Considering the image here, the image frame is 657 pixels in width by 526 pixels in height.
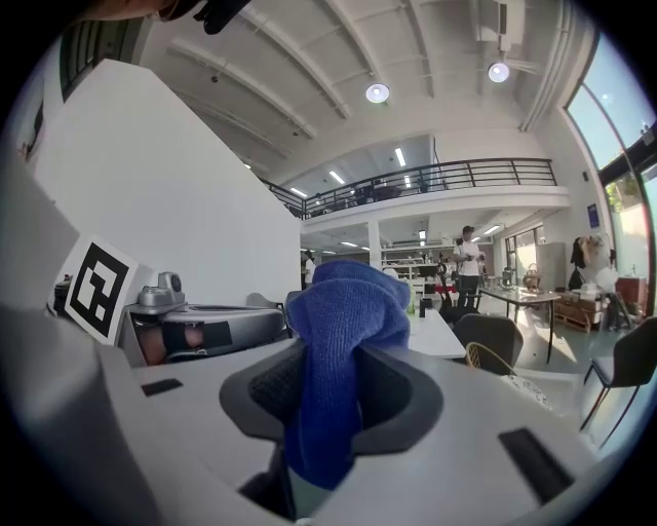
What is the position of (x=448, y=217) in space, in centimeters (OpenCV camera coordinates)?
(298.4, -118.6, 336.0)

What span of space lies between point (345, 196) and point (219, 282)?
4.340m

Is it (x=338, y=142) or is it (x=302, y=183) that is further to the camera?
(x=302, y=183)

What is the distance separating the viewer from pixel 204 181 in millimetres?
1391

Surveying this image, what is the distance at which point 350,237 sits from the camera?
253.95 inches

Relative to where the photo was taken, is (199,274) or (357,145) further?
(357,145)

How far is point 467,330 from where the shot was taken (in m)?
0.673

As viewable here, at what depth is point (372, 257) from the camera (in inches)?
153.44

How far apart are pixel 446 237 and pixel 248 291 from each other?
4.022 meters

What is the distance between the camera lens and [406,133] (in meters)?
3.424

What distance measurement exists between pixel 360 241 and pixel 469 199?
14.975ft

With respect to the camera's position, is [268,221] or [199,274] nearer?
[199,274]

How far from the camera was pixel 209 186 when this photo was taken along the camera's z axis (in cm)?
146.0

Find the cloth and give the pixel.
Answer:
(345,309)

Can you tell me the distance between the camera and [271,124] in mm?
4242

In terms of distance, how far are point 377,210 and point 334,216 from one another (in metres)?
1.260

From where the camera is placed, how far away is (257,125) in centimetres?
419.1

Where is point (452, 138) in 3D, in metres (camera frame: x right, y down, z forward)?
(3.281, -3.424, 2.885)
